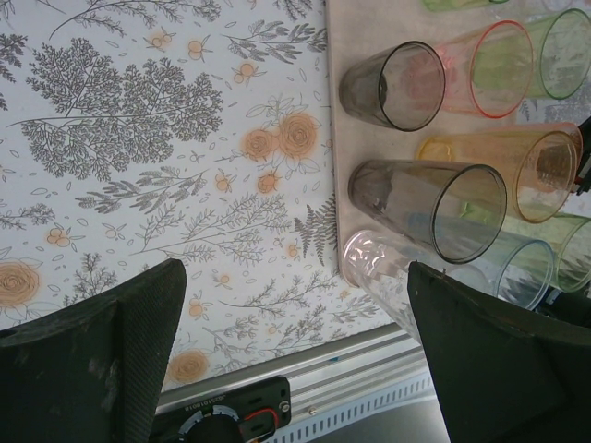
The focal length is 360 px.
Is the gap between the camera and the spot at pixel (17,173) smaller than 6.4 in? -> no
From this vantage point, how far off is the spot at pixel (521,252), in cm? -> 34 cm, roughly.
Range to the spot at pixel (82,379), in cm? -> The depth is 8 cm.
